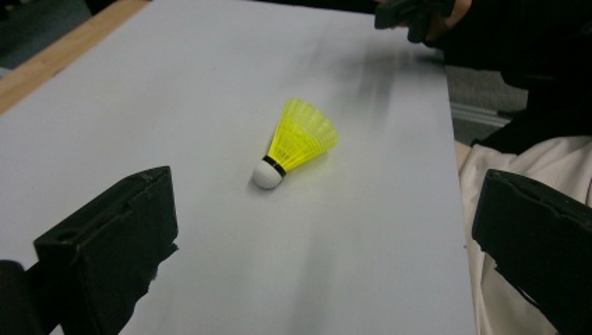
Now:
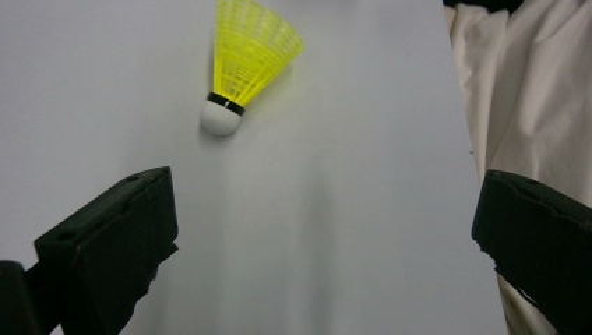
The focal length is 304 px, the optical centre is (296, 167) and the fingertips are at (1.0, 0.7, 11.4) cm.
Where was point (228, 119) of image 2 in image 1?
[272, 175]
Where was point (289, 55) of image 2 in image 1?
[326, 142]
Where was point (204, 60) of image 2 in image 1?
[267, 139]
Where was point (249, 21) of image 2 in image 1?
[303, 114]
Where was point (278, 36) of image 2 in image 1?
[321, 128]
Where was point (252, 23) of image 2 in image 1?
[304, 116]
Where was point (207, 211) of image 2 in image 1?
[234, 240]
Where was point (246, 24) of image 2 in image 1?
[301, 116]
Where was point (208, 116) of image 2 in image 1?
[259, 170]
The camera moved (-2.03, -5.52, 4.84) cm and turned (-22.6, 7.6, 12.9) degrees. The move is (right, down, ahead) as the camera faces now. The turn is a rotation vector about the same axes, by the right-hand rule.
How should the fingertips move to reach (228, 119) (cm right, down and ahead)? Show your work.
Same point in image 1: (272, 175)
Lens distortion: small
Without the rotation = (272, 175) rotated by (22.6, -7.6, -12.9) degrees = (216, 60)
Disparity in y = 60 - 119 = -59 px
Pixels from centre = 60 - 167 = -107 px
Depth = (focal length · move down - pixels from centre · move ahead) / disparity = (304 · (-5.52) - (-107) · 4.84) / (-59) = (-1678.08 - (-517.88)) / (-59) = -1160.2 / (-59) = 19.7 cm
Right of the camera = (x - centre x) · depth / focal length = (228 - 296) · 19.7 / 304 = -4.4 cm
Down from the camera = (y - centre y) · depth / focal length = (119 - 167) · 19.7 / 304 = -3.1 cm
Offset = (right, down, depth) - fingertips = (-4.4, -3.1, 19.7) - (1.0, 0.7, 11.4) = (-5.4, -3.8, 8.3) cm
If I closed now, would that point be between the fingertips? no
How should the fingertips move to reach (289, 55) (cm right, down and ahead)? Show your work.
Same point in image 1: (326, 142)
Lens distortion: small
Without the rotation = (326, 142) rotated by (22.6, -7.6, -12.9) degrees = (265, 9)
Disparity in y = 9 - 55 = -46 px
Pixels from centre = 9 - 167 = -158 px
Depth = (focal length · move down - pixels from centre · move ahead) / disparity = (304 · (-5.52) - (-158) · 4.84) / (-46) = (-1678.08 - (-764.72)) / (-46) = -913.36 / (-46) = 19.9 cm
Right of the camera = (x - centre x) · depth / focal length = (289 - 296) · 19.9 / 304 = -0.5 cm
Down from the camera = (y - centre y) · depth / focal length = (55 - 167) · 19.9 / 304 = -7.3 cm
Offset = (right, down, depth) - fingertips = (-0.5, -7.3, 19.9) - (1.0, 0.7, 11.4) = (-1.5, -8.0, 8.5) cm
If I closed now, would that point be between the fingertips? no
